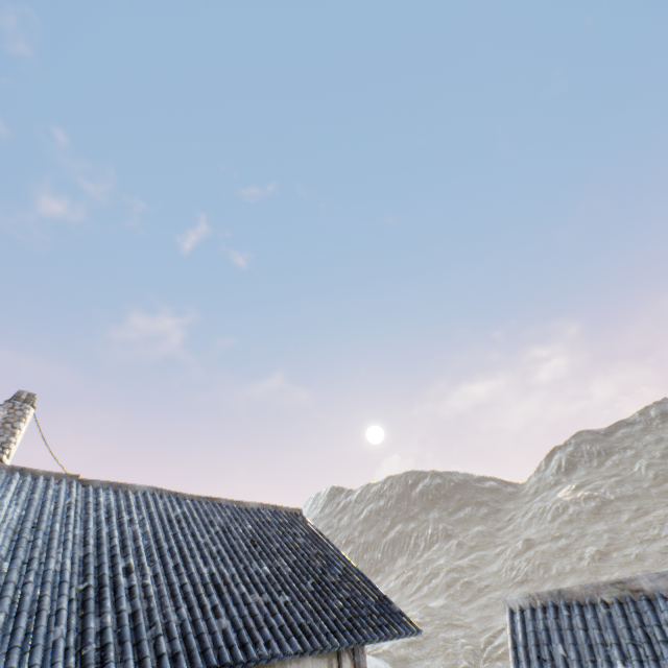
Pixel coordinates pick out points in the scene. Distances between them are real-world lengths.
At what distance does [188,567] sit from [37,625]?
2.25 m

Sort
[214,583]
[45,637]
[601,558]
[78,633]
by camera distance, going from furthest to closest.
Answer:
[601,558], [214,583], [78,633], [45,637]

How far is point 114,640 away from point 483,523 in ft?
299

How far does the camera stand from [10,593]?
3.84 metres

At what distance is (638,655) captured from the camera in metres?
4.43

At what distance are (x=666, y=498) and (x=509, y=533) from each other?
26683mm

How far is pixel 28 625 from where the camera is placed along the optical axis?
141 inches

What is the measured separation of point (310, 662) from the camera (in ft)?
17.6

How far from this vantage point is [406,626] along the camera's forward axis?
6.40 m

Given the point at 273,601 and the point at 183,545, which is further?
the point at 183,545

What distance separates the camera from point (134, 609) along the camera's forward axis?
172 inches

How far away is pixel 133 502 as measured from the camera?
6902 millimetres

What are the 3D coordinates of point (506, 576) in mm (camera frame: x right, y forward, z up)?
(26215, 50688, -36828)

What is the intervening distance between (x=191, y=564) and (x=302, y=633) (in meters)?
2.11

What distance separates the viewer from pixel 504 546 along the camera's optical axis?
2474 inches

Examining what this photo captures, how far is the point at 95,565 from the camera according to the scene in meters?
4.88

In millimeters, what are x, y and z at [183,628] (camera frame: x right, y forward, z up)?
(-1963, 4348, -3838)

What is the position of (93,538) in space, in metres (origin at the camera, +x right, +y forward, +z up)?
(-3.91, 5.43, -3.31)

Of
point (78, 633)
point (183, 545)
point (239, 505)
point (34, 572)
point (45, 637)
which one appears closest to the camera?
point (45, 637)

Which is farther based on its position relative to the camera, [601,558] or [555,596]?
[601,558]

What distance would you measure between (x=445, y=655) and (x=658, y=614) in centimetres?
4131

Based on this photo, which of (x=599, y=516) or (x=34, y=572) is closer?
(x=34, y=572)

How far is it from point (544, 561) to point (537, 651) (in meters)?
58.9
